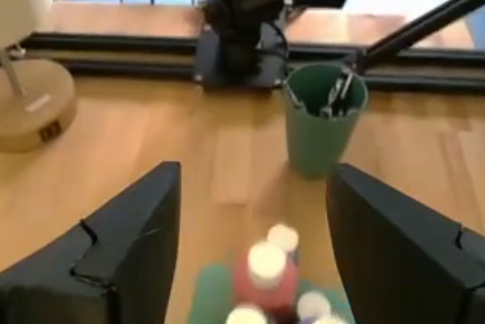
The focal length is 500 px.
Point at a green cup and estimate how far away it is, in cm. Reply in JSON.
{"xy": [316, 132], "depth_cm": 51.5}
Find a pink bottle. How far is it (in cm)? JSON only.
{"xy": [265, 272], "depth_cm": 34.9}
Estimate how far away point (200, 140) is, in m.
0.640
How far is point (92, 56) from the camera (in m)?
0.748
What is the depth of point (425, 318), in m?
0.066
